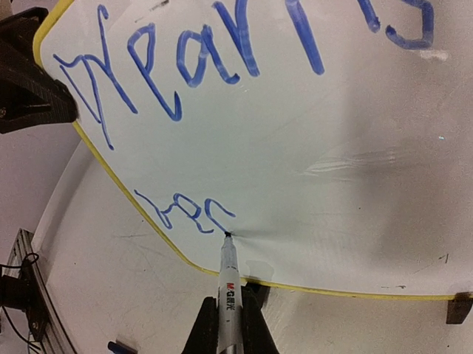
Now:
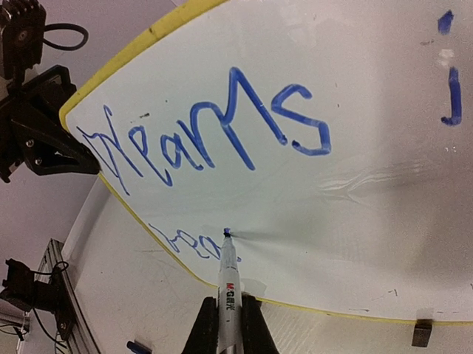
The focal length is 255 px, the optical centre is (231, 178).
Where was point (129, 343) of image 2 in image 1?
[110, 343]
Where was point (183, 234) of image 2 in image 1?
[182, 200]
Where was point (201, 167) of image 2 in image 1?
[236, 78]
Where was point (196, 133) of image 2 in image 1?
[242, 20]
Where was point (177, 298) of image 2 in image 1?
[165, 289]
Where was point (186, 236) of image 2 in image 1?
[186, 202]
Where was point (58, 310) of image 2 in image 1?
[29, 307]
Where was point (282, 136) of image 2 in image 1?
[375, 18]
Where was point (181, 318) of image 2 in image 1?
[171, 313]
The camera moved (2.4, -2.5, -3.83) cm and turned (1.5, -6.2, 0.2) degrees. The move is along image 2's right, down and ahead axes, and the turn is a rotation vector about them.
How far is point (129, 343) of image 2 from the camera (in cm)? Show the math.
Match in image 1: (110, 343)
Lens distortion: too large to triangulate
Estimated depth ≈ 28.5 cm
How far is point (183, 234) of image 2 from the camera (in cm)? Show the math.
Match in image 1: (182, 200)
Lens distortion: small
With the camera's turn undone = (182, 200) rotated by (-1.5, 6.2, -0.2) degrees = (210, 206)
Shift in y = 206 - 234 = -28 px
Pixels from centre = 206 - 178 = 28 px
Depth = (focal length · move down - pixels from centre · move ahead) / shift = (255 · (-2.5) - 28 · (-3.83)) / (-28) = (-637.5 - (-107.24)) / (-28) = -530.26 / (-28) = 18.9 cm
